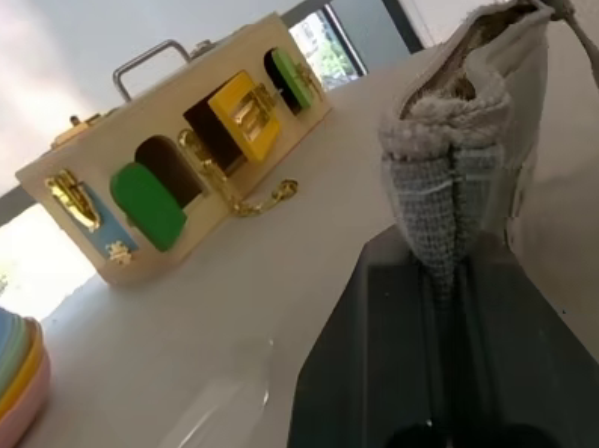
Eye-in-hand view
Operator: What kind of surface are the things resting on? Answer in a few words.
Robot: A plain, pale flat surface
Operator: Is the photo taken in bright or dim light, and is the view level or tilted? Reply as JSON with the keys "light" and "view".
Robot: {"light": "bright", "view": "tilted"}
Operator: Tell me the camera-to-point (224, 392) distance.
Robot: 294 mm
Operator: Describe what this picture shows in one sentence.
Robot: A dark gripper holds a worn, pale fabric item near a wooden box with small colourful doors and brass-coloured latches, with a stack of pastel cups partly in view at the left.
